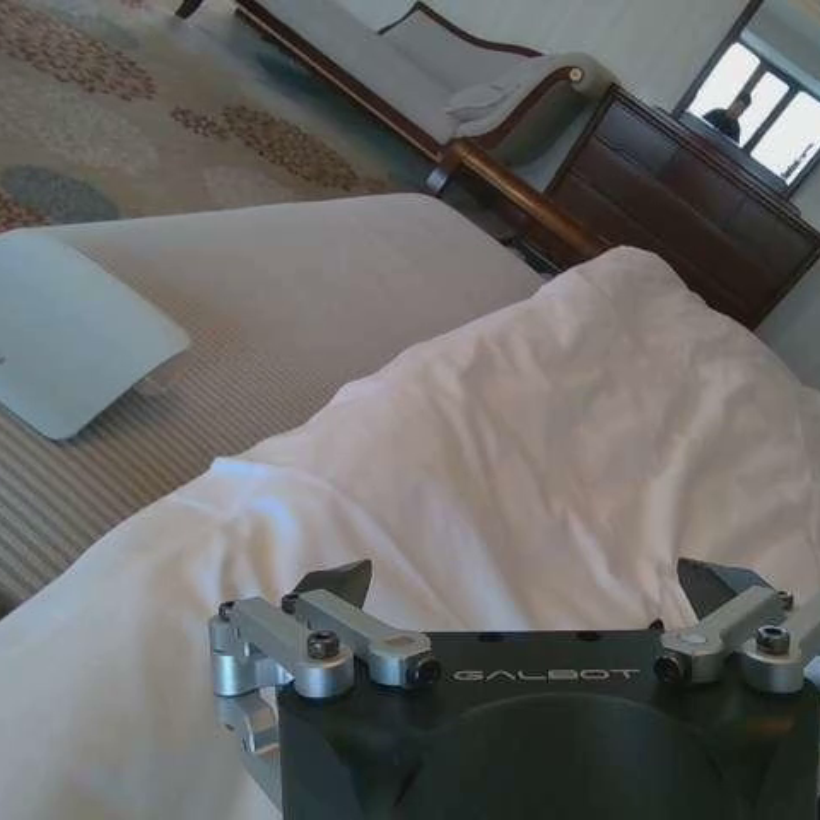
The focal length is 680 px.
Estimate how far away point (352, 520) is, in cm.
37.5
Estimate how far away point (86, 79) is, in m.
2.055
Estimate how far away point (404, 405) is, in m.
0.483
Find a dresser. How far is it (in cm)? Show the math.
Location: (651, 183)
Opposite edges: (580, 138), (800, 276)
Size in pixels = √((800 - 580)² + (276 - 138)²) = 260 px
True size ≈ 109.0 cm
Distance from the camera = focal length · true size / size in pixels = 680 · 109.0 / 260 = 285.1 cm
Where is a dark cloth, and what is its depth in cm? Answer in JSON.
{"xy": [720, 120], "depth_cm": 304.7}
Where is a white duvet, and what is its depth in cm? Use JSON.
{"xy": [523, 474], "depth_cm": 54.2}
